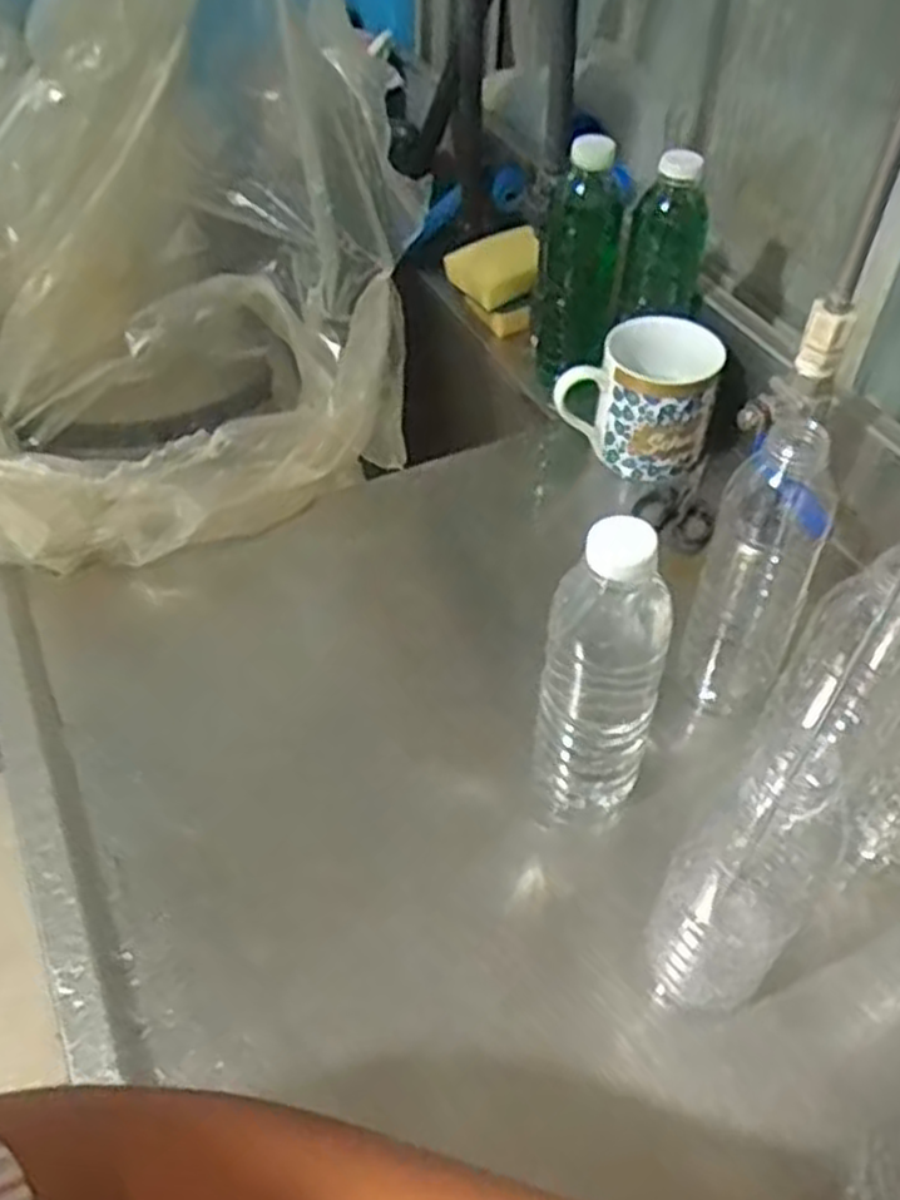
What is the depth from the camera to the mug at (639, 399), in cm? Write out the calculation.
Edge pixels: (552, 399), (715, 399)
Actual span parallel to the image plane: about 13.0 cm
Span in the image = 715 - 552 = 163 px
Focal length: about 940 px
Distance from the camera = focal length * actual span / span in the image = 940 * 13.0 / 163 = 75.0 cm
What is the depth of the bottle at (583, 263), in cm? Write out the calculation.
Edge pixels: (579, 135), (551, 391)
Actual span parallel to the image plane: about 21.7 cm
Span in the image = sqrt((579 - 551)^2 + (391 - 135)^2) = 258 px
Distance from the camera = focal length * actual span / span in the image = 940 * 21.7 / 258 = 79.1 cm
